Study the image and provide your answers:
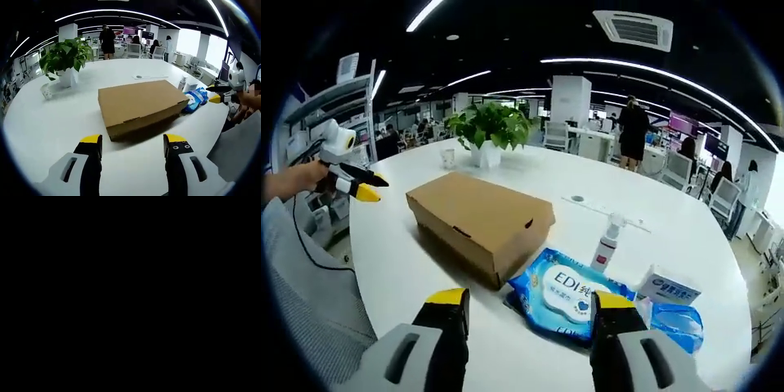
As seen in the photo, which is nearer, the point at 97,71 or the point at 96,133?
the point at 96,133

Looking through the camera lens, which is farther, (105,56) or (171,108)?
(105,56)

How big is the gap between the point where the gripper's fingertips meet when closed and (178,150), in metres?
0.07

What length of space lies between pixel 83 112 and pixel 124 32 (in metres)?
3.40

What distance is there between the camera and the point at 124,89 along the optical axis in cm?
28.7

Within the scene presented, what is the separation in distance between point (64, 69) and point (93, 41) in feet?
20.07

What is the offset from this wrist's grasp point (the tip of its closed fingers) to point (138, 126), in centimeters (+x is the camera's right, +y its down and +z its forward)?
(1.4, 2.6, 9.4)

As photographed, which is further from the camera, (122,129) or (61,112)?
(61,112)

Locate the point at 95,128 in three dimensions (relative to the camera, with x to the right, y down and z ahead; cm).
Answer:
(-12.8, 10.4, 25.8)

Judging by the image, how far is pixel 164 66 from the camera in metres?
0.93

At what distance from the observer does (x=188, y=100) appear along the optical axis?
10.90 inches

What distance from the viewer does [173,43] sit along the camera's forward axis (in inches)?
184.45

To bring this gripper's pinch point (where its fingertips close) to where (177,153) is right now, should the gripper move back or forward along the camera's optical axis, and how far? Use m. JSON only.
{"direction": "back", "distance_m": 0.062}

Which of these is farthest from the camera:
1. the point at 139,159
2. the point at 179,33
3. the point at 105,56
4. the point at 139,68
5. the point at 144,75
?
the point at 179,33

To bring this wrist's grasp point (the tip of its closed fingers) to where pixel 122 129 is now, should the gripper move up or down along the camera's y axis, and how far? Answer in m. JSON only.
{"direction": "down", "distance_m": 0.028}

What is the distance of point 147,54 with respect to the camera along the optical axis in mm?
3573

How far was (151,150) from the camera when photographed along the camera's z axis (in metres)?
0.22

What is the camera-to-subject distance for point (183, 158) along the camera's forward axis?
0.05m

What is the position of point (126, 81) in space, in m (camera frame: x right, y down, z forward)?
(-0.042, -0.096, 0.527)

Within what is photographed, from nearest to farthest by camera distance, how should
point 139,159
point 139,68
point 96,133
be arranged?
point 139,159, point 96,133, point 139,68

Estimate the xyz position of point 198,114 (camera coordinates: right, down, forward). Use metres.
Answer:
(0.325, 0.088, 0.337)

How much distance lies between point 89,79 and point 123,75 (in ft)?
0.81

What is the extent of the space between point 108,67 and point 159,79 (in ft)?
1.53

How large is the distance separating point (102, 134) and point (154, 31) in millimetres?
7160

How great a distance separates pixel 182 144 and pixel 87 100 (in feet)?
1.29

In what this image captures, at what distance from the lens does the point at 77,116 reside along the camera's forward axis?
0.921 ft

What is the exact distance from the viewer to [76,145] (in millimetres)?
194
